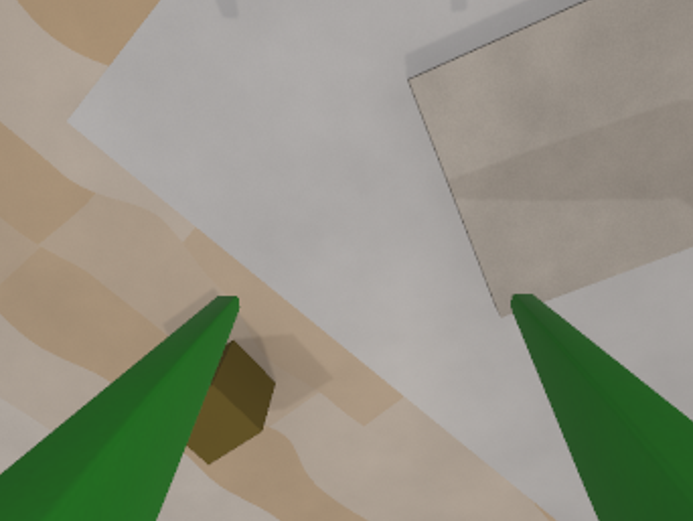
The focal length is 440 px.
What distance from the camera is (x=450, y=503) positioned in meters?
0.25

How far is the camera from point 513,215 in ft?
0.56

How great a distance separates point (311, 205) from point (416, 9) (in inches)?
3.36

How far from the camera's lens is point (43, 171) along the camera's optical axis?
0.589ft

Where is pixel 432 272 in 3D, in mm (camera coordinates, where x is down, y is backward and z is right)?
(4, -192, 39)

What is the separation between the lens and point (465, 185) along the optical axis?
0.17m

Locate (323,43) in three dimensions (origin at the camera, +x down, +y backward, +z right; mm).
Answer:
(-81, -153, -8)

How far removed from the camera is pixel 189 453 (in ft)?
0.79

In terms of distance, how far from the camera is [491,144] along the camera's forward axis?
15.8 cm

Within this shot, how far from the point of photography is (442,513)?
0.26m

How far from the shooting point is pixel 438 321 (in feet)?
0.66

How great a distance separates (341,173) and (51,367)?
0.17m
